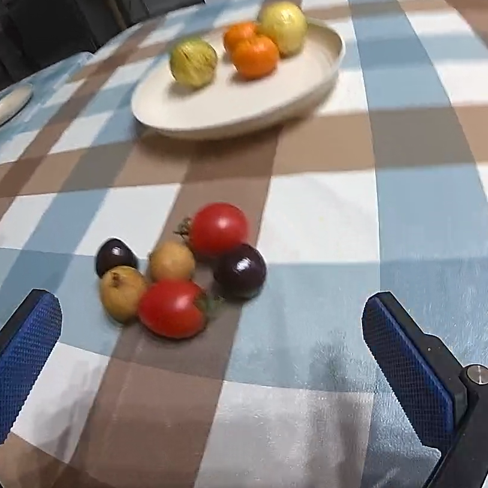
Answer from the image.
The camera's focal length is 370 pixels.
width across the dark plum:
26 mm
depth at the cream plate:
326 mm
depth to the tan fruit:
176 mm
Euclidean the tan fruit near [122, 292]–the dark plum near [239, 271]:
59 mm
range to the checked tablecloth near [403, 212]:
178 mm
